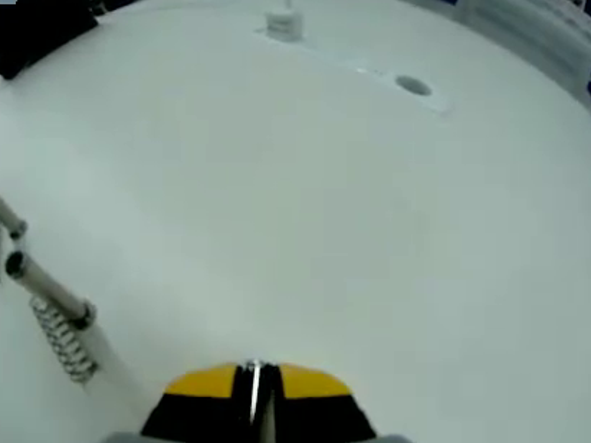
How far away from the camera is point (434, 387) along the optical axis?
0.387 ft

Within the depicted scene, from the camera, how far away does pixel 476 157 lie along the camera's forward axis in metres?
0.223

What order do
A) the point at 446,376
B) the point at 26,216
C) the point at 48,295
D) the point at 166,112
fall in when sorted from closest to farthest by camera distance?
the point at 48,295 → the point at 446,376 → the point at 26,216 → the point at 166,112

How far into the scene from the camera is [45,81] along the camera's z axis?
28.0 centimetres

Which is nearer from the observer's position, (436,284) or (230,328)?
(230,328)

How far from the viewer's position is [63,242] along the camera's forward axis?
0.144m

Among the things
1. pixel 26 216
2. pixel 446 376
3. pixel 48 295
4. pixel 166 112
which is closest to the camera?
pixel 48 295

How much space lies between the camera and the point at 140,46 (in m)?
0.321

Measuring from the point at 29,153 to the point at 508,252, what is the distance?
39.3 centimetres

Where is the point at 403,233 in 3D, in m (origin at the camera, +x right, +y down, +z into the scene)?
(0.063, 0.007, 0.169)

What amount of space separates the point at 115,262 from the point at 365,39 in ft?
1.342

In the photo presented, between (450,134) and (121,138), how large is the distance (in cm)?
27.7

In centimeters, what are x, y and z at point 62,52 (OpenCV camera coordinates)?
(-39.3, -30.1, 34.7)

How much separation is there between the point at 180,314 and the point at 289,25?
329 mm

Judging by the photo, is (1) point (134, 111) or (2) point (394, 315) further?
(1) point (134, 111)

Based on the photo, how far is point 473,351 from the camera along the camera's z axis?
0.129m

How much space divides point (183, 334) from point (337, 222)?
101 mm

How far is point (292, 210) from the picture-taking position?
172 mm

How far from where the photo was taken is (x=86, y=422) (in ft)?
0.297

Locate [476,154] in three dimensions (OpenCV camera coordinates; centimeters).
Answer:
(16.0, -5.7, 22.6)

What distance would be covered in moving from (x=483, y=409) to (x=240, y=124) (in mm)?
242

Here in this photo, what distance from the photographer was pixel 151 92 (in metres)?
0.243
